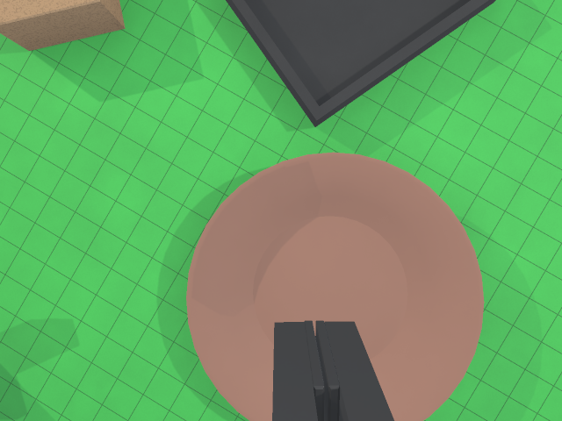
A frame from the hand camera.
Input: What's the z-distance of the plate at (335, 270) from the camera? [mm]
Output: Approx. 244mm
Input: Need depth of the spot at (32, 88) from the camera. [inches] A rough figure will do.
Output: Approx. 10in
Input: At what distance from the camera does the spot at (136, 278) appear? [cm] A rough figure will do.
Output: Approx. 25cm
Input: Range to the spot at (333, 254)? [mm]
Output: Approx. 244mm
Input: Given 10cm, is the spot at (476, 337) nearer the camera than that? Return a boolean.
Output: False
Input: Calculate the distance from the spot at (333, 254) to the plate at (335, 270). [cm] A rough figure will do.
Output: Approx. 1cm
